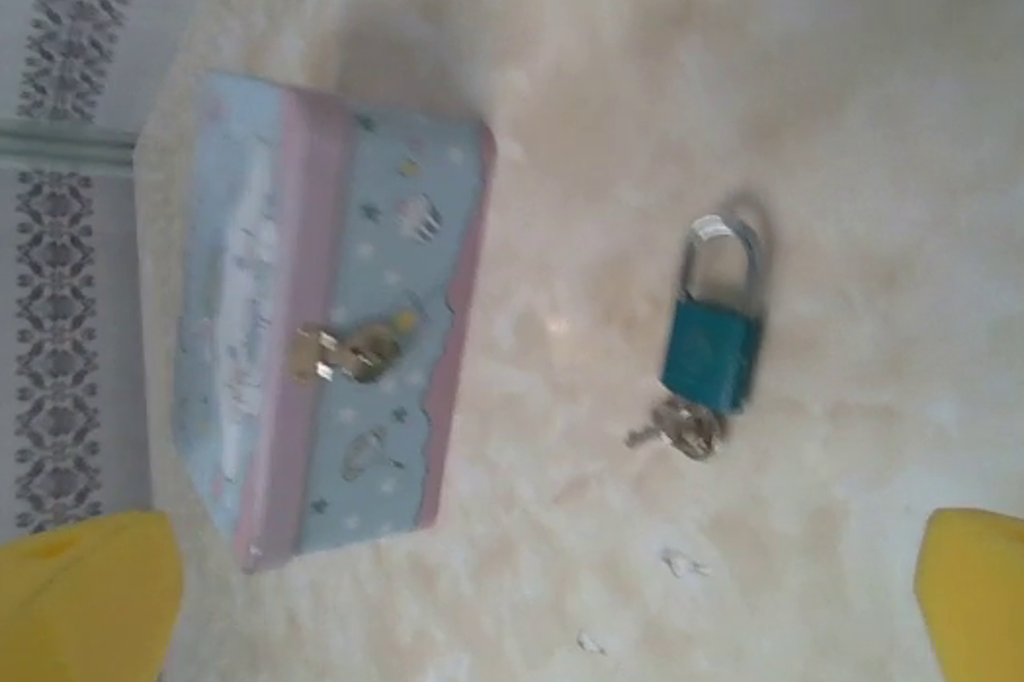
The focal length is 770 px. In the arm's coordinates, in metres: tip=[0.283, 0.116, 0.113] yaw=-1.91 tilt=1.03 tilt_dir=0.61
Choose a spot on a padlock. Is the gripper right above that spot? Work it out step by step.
Padlock: pixel (716, 333)
Going straight down, the gripper lands at: (954, 452)
Error right in the image ≈ -0.053 m
Error up in the image ≈ 0.024 m
Image right, in the arm's axes = (cos(yaw), sin(yaw)) = (cos(-1.91), sin(-1.91)) = (-0.333, -0.943)
Image up, in the arm's axes = (-sin(yaw), cos(yaw)) = (0.943, -0.333)
Move = error right · image right + error up · image up = -0.053 · (-0.333, -0.943) + 0.024 · (0.943, -0.333) = (0.040, 0.042) m
New position = tip + move = (0.283, 0.116) + (0.040, 0.042) = (0.323, 0.158) m
Length of the move = √(0.040² + 0.042²) = 0.058 m
Lined up (within 0.02 m)? 0.058 ≥ 0.02, so no
